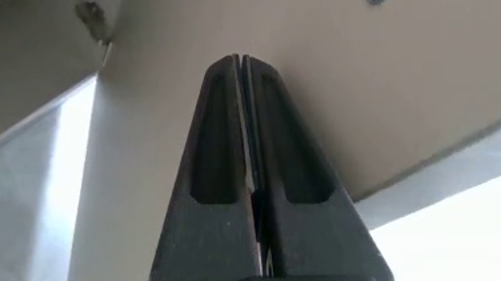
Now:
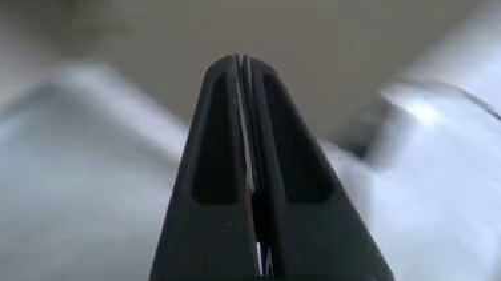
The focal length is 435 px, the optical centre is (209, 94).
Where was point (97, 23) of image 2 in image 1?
[114, 42]
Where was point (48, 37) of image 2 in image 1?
[56, 55]
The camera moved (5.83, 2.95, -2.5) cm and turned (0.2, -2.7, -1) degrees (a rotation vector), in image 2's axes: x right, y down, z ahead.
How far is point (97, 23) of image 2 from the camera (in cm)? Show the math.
Same point in image 1: (114, 42)
Lens distortion: small
Without the rotation = (114, 42) rotated by (-0.2, 2.7, 1) degrees = (136, 43)
Shift in x = 136 − 97 = 39 px
Pixels from centre = 136 − 209 = -73 px
Depth = (focal length × move right − pixels from centre × move ahead) / shift = (435 × 5.83 − (-73) × (-2.5)) / 39 = (2536.05 − 182.5) / 39 = 2353.55 / 39 = 60.3 cm
